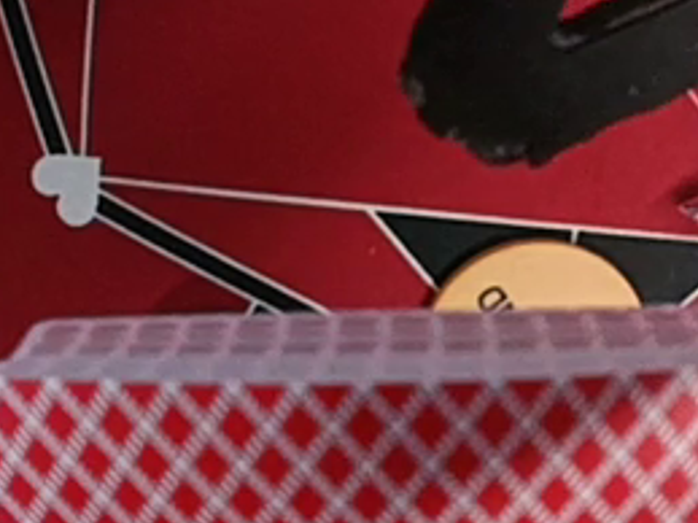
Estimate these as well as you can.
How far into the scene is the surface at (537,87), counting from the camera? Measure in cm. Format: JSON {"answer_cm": 8.6}
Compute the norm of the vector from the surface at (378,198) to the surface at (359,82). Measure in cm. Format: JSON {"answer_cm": 2.4}
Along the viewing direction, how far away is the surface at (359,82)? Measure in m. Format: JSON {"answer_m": 0.177}
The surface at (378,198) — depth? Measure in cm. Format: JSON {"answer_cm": 18.4}
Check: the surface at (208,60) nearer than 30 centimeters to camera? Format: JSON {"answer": true}
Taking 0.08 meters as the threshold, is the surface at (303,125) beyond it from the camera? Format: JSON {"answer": true}
